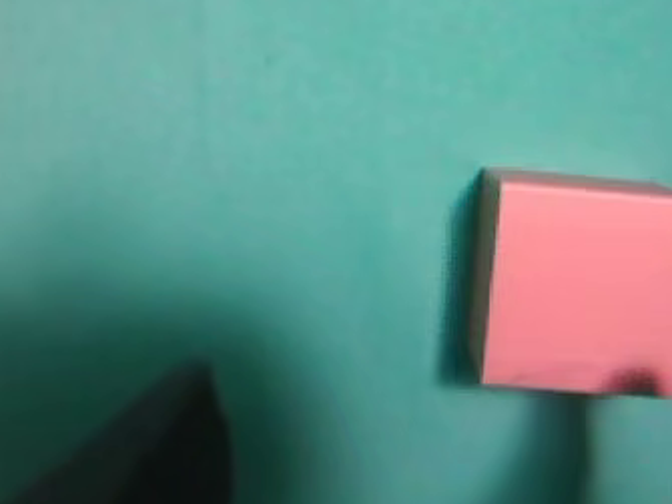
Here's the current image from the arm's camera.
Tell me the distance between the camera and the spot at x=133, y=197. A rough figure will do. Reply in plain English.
The depth is 7 inches.
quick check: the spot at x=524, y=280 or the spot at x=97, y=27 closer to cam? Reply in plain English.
That's the spot at x=524, y=280.
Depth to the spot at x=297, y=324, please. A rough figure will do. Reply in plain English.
Its depth is about 7 inches.
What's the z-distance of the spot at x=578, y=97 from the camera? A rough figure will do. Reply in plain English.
Roughly 7 inches.
